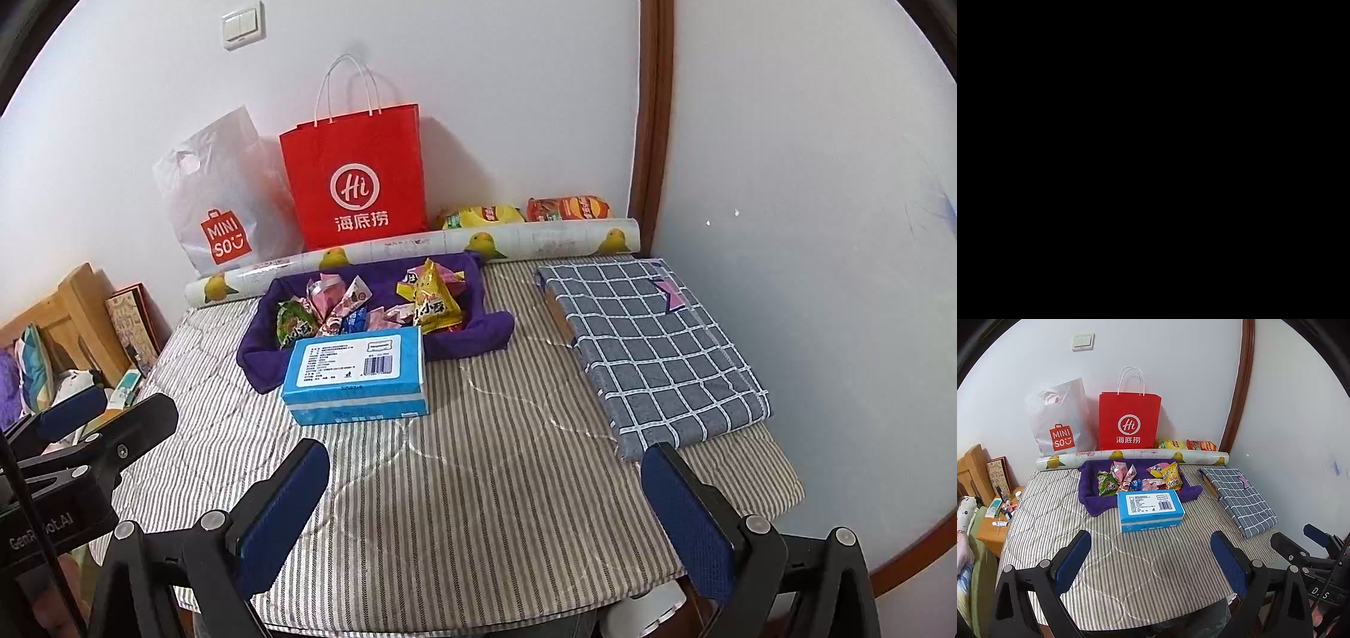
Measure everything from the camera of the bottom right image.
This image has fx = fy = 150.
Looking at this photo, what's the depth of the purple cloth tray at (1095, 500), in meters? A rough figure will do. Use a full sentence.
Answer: The z-distance from the camera to the purple cloth tray at (1095, 500) is 0.38 meters.
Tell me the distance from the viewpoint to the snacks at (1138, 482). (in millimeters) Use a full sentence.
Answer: Seen from the camera, the snacks at (1138, 482) lies at a depth of 464 millimeters.
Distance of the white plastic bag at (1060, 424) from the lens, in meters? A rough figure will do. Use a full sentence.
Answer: Measured from the camera, the white plastic bag at (1060, 424) is 0.42 meters away.
